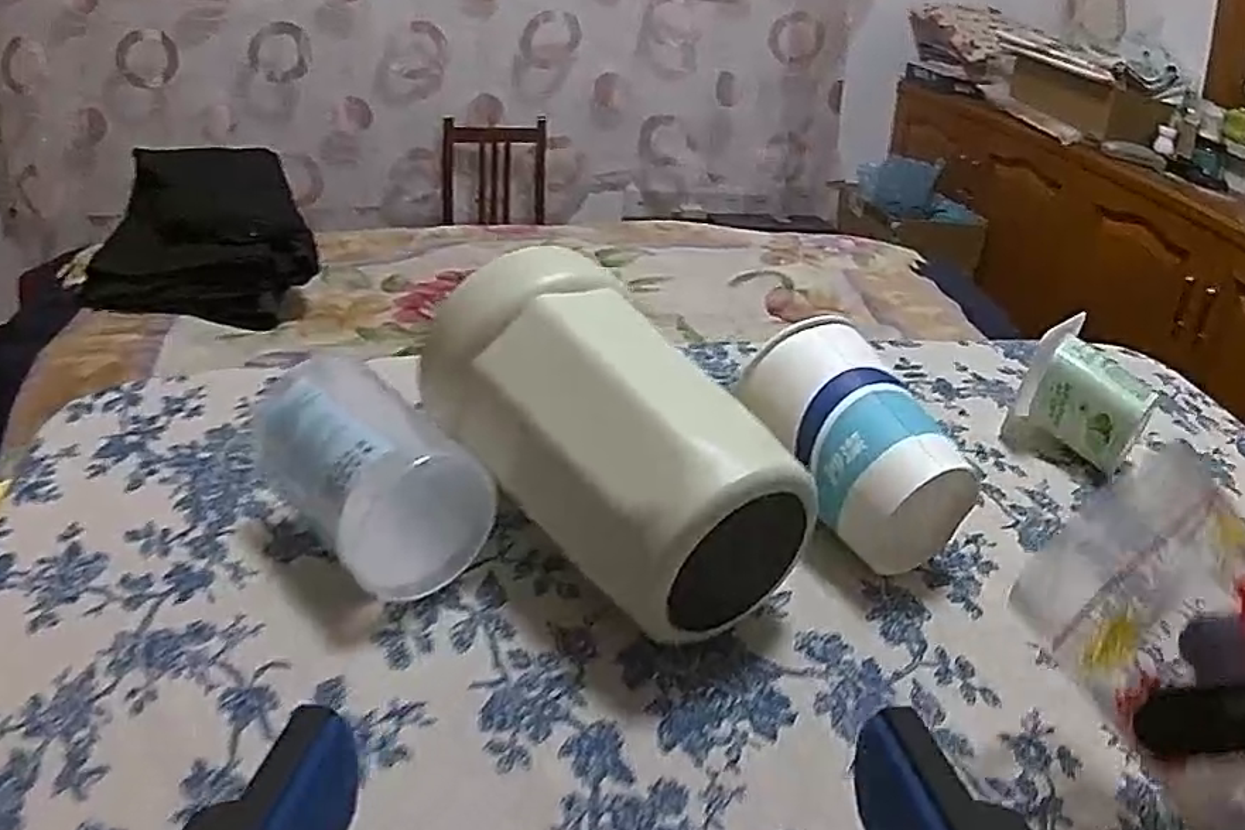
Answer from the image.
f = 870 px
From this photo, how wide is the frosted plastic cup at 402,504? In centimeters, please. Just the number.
5.1
